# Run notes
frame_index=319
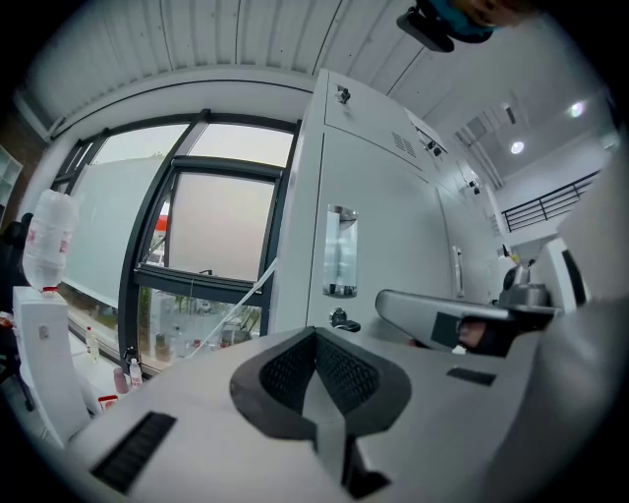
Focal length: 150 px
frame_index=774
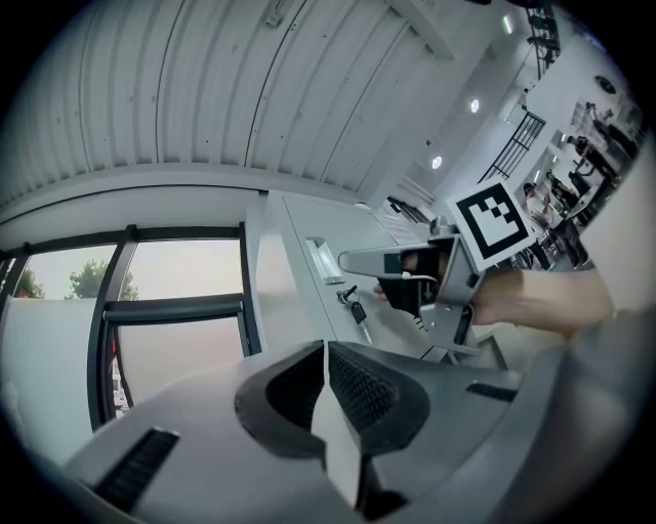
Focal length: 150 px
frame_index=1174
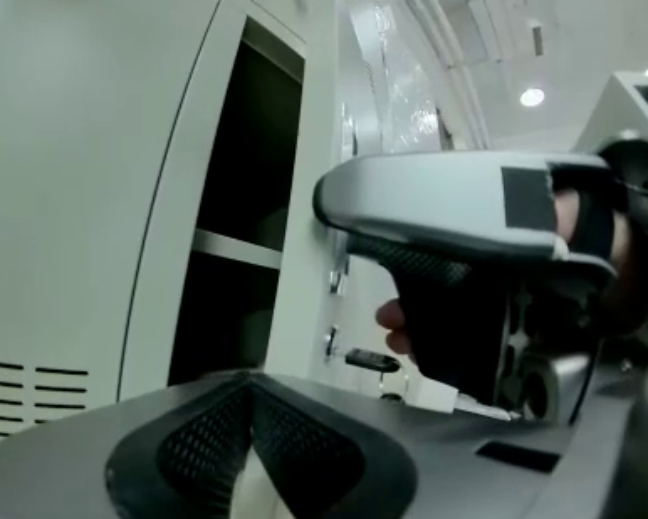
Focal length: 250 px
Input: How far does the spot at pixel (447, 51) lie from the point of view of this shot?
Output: 341.4 centimetres
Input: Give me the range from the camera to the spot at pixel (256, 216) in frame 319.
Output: 98.4 centimetres
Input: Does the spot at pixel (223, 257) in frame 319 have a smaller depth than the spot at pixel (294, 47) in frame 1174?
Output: no
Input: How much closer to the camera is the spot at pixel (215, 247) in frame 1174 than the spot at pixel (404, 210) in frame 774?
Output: 450.9 centimetres
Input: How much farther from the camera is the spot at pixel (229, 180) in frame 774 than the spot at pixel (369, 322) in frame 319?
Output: 80.6 centimetres
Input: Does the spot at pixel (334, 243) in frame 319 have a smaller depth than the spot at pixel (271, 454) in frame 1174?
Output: no
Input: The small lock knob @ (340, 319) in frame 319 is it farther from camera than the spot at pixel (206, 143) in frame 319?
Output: no
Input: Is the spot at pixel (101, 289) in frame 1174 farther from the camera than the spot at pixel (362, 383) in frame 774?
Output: yes
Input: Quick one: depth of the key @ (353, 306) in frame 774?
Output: 22.5 centimetres
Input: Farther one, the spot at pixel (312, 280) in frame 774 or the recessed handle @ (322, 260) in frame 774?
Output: the recessed handle @ (322, 260) in frame 774
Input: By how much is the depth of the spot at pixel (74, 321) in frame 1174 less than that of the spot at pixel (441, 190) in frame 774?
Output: 503.0 centimetres
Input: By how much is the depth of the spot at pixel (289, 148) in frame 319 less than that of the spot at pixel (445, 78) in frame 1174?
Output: 277.2 centimetres
